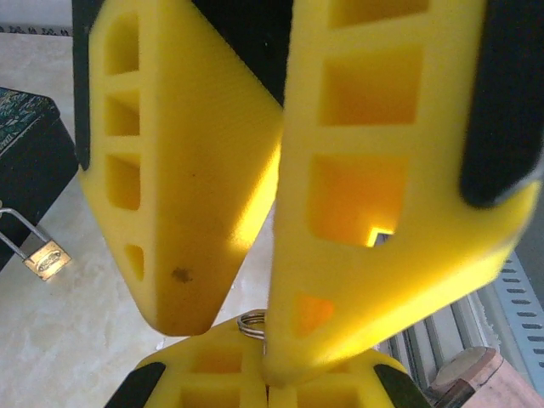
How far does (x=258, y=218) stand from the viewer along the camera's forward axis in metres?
0.081

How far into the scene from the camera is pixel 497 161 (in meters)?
0.030

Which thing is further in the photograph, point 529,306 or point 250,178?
point 529,306

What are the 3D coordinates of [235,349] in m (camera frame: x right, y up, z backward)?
(-0.007, -0.030, -0.071)

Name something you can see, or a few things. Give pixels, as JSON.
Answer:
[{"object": "small split ring", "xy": [251, 321]}]

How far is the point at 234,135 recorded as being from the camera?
7.0cm

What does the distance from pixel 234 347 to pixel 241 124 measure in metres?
0.048

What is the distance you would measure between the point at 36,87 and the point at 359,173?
576 mm

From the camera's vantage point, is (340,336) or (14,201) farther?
(14,201)

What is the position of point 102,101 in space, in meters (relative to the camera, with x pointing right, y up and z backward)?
(-0.030, 0.019, -0.061)

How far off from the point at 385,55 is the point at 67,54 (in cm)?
63.3

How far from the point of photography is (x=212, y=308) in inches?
2.76

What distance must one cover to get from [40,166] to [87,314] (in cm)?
15.5

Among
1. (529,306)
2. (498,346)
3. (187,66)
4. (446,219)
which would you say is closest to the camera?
(446,219)

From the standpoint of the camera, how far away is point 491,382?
0.735 feet

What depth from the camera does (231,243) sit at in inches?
2.88

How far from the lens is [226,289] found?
7.4cm

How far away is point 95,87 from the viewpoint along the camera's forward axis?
62mm
